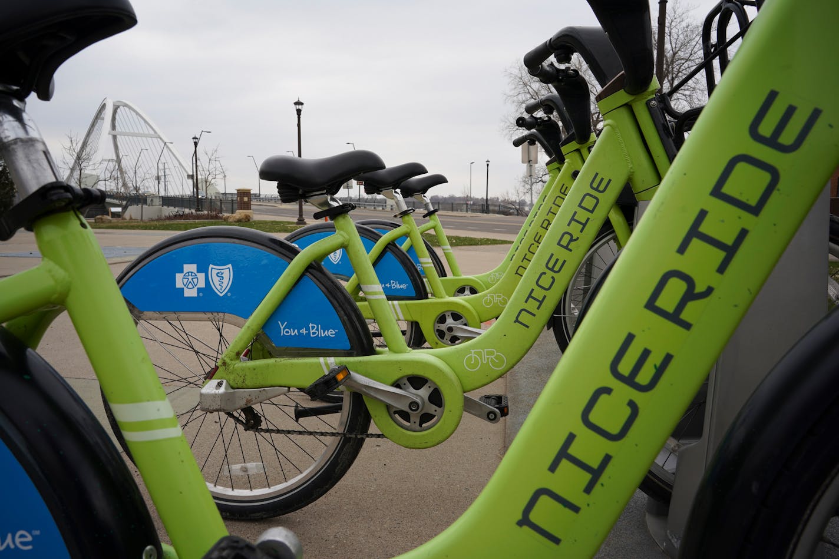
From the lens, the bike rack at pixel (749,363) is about 1.101 meters away.
